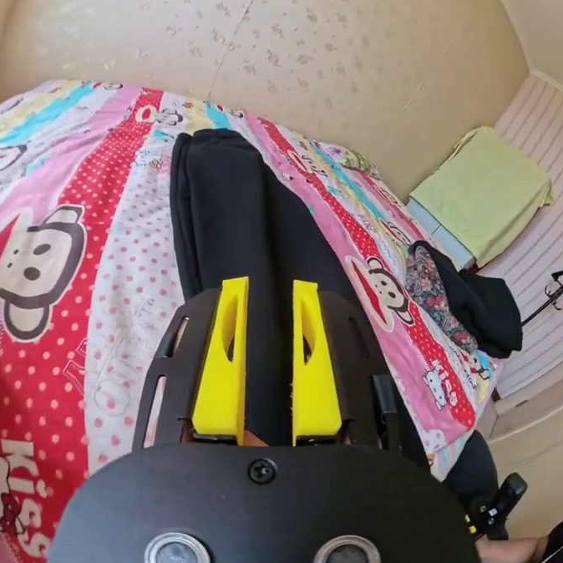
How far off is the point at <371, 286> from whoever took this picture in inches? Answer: 22.2 inches
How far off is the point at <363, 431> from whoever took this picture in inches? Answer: 2.3 inches
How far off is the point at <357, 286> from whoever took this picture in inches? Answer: 20.8 inches
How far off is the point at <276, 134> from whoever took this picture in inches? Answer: 46.2 inches
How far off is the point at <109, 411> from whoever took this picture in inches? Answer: 6.3 inches
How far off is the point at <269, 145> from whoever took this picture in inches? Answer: 39.4 inches
